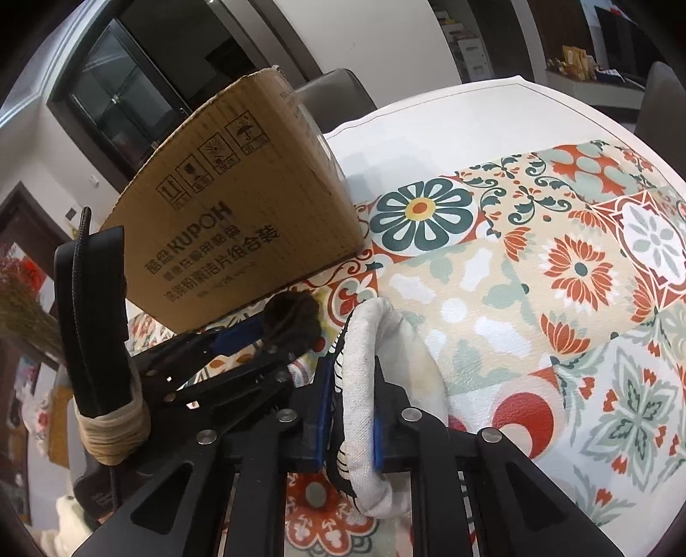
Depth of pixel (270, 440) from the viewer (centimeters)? approx. 6.5 centimeters
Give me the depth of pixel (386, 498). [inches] approx. 2.8 inches
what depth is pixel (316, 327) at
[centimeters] approx. 17.9 centimeters
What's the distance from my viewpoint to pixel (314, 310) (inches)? approx. 7.4 inches
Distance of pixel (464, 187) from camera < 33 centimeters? yes
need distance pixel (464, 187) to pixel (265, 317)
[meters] approx. 0.193 meters
